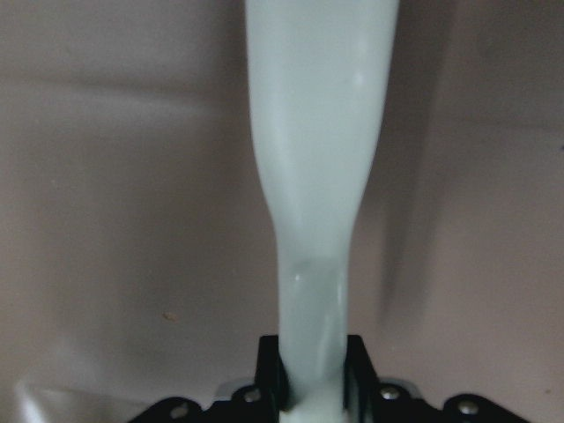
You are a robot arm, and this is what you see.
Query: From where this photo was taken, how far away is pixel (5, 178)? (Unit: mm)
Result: The camera is 200 mm from pixel (5, 178).
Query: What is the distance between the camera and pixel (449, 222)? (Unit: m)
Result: Roughly 0.18 m from the viewpoint.
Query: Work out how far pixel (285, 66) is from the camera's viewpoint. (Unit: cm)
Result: About 13 cm.
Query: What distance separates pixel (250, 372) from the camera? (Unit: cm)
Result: Around 24 cm.
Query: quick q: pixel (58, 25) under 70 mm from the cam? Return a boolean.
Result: false
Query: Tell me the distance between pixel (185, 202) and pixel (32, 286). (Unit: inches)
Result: 4 in
